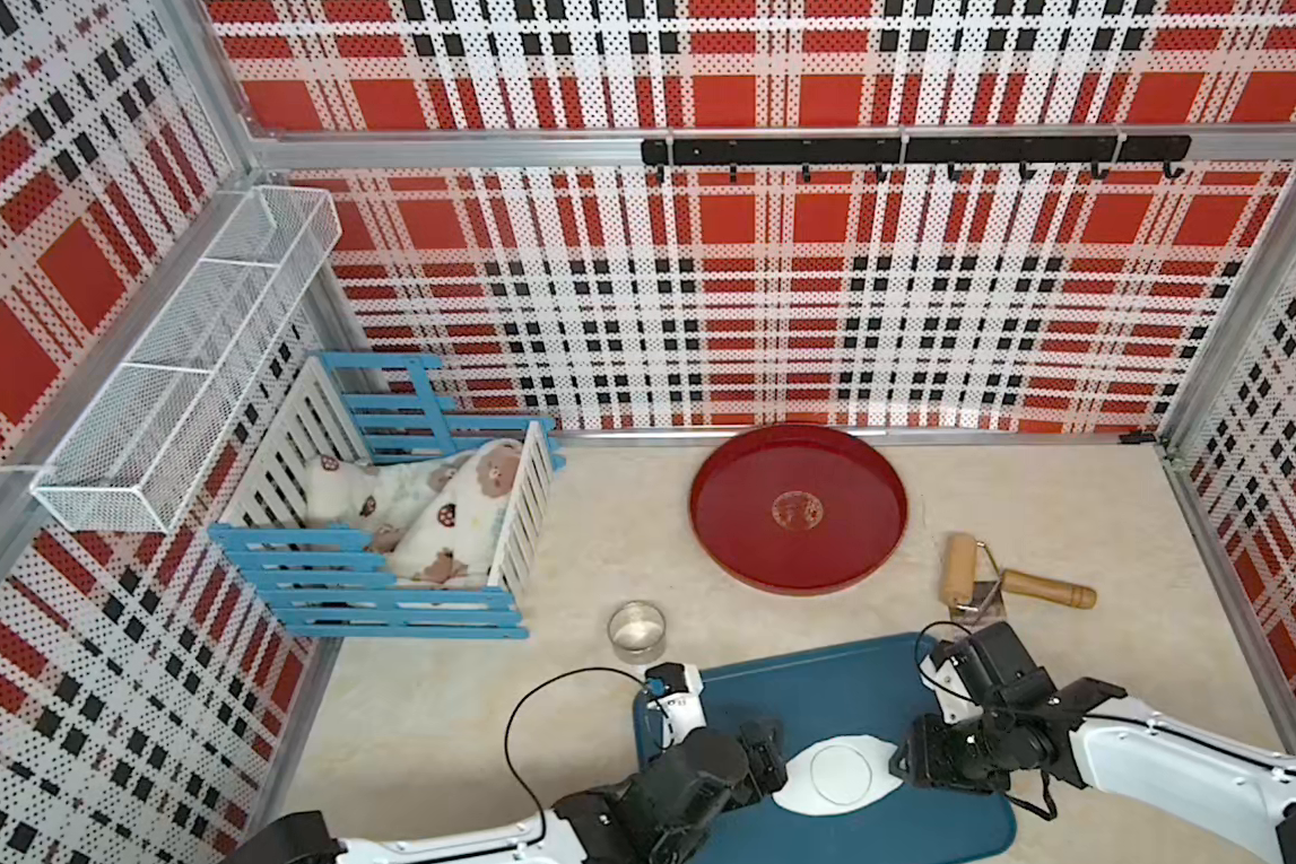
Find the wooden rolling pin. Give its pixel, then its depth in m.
(972, 578), 1.053 m
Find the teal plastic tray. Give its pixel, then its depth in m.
(644, 738), 0.934 m
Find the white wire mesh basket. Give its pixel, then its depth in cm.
(135, 454), 70.4 cm
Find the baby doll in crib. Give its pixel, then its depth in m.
(436, 518), 1.058 m
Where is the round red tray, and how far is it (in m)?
(811, 509), 1.143 m
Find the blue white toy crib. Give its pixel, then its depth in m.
(354, 505), 1.054 m
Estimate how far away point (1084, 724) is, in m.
0.62
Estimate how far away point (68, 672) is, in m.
0.69
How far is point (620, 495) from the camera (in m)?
1.17
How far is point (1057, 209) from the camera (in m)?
1.00
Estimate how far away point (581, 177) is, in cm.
96.4
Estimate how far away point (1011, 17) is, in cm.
83.0
